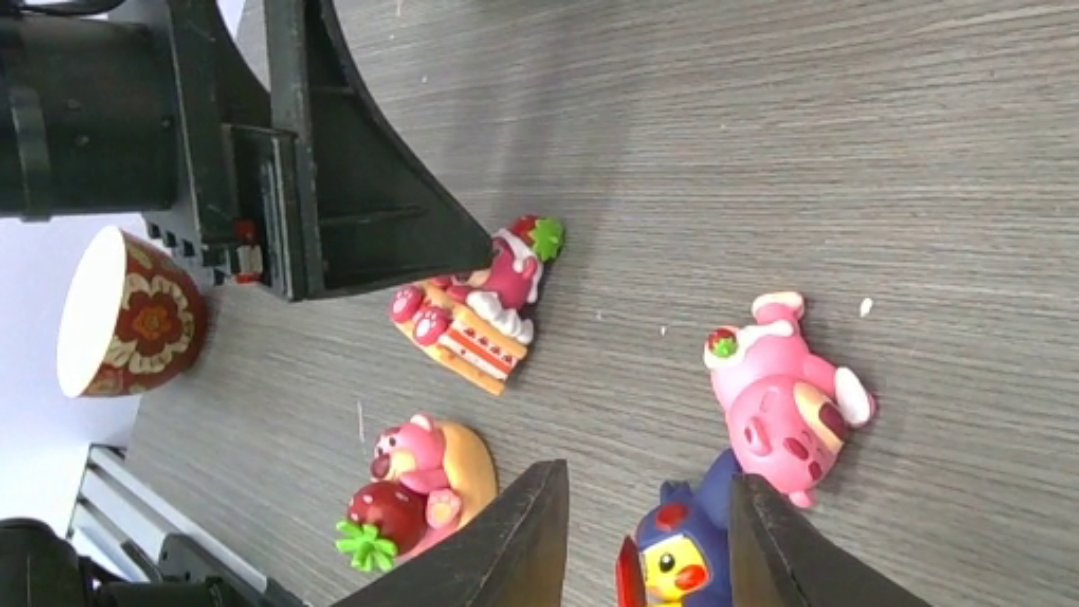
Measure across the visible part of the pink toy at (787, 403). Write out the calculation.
Actual size ≈ 5.0 cm
Endpoints: (734, 327), (831, 466)
Apparent size = √((831 − 734)² + (466 − 327)²) = 169 px
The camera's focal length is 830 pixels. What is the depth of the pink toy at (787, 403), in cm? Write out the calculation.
Distance from the camera = focal length × actual size / apparent size = 830 × 5.0 / 169 = 24.6 cm
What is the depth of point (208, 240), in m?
0.247
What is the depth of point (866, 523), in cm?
24.2
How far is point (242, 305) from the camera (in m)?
0.545
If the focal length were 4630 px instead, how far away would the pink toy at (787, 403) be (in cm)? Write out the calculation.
Distance from the camera = focal length × actual size / apparent size = 4630 × 5.0 / 169 = 137.0 cm
